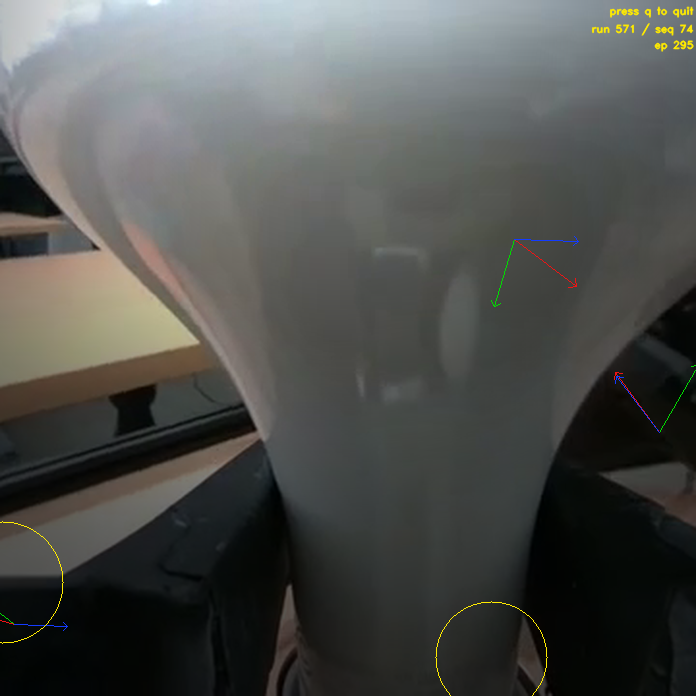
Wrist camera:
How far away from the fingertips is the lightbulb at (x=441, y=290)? approx. 62 millimeters
